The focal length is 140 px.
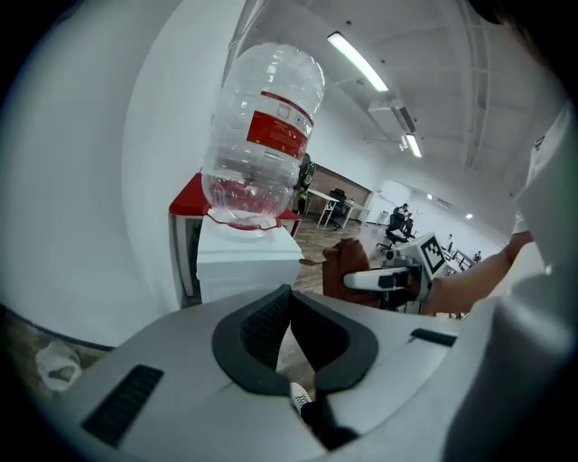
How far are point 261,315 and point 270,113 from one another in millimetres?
282

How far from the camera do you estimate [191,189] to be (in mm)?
833

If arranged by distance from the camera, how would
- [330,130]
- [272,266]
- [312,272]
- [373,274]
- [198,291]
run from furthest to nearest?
[330,130] → [312,272] → [198,291] → [272,266] → [373,274]

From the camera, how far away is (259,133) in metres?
0.210

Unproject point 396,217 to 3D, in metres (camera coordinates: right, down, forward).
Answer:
(3.095, -0.278, 3.338)

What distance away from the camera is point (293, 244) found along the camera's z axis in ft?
1.342

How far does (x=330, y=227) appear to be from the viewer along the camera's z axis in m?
3.485

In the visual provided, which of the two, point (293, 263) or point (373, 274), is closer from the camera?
point (373, 274)

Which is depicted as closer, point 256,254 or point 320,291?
point 256,254

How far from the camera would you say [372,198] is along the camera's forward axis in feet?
15.001

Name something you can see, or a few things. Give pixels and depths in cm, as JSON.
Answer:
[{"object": "cloth", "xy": [346, 269], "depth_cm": 19.6}, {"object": "dispenser", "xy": [245, 263], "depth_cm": 28.8}]

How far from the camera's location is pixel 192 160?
0.995 meters

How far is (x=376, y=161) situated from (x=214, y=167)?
527.6 cm

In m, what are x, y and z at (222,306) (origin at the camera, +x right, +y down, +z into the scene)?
(-0.040, 0.048, 0.071)

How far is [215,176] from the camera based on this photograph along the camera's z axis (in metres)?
0.250

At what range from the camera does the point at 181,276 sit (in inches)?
30.67

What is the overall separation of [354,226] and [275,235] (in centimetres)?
446.7

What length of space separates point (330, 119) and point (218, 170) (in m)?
3.615
